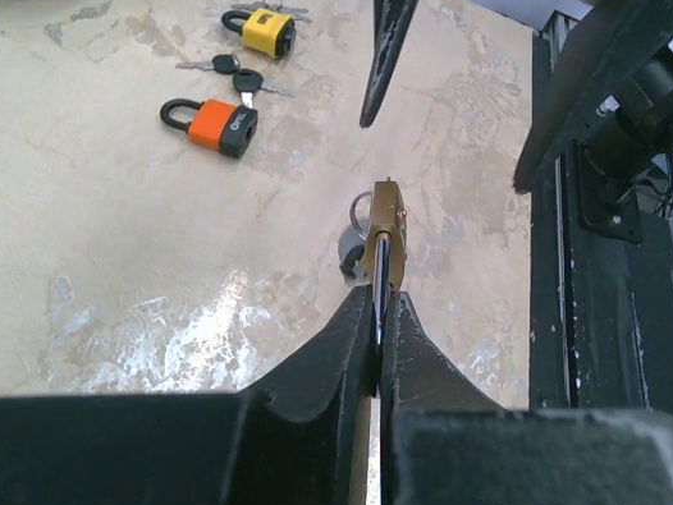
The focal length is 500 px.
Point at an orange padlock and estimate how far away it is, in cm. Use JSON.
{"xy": [223, 125], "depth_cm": 39.1}
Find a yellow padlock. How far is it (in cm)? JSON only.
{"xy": [268, 32], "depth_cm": 46.0}
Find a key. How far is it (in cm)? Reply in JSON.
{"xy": [225, 64], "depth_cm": 45.0}
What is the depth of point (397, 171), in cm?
45.7
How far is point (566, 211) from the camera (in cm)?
50.2
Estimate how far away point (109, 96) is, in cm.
39.7
